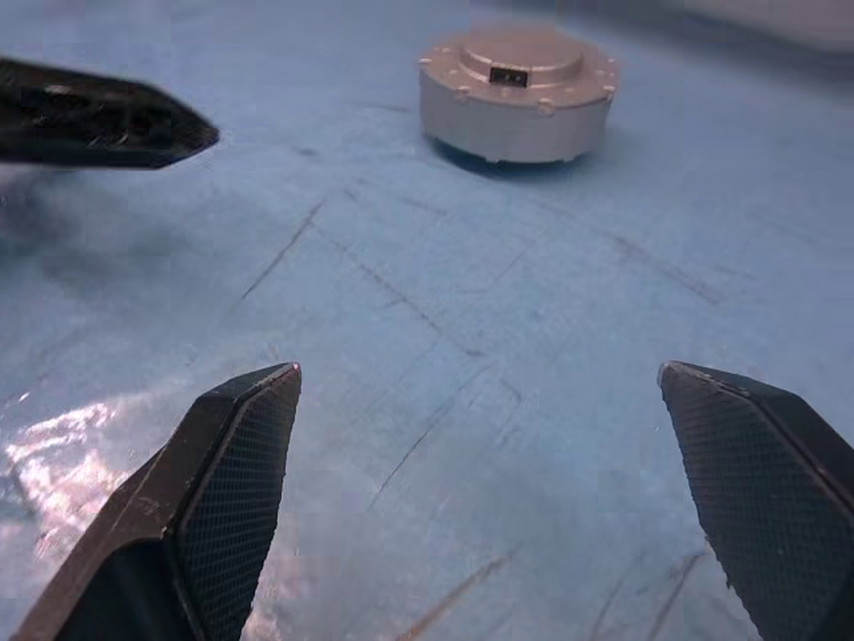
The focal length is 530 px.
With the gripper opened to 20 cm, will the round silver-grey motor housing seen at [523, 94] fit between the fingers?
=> Yes
